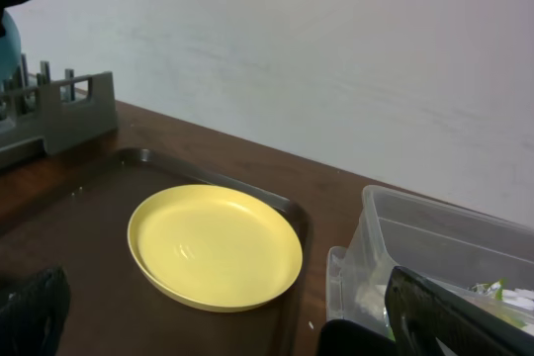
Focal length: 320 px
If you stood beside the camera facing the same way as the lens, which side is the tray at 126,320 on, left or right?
left
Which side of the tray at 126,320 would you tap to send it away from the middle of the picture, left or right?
right
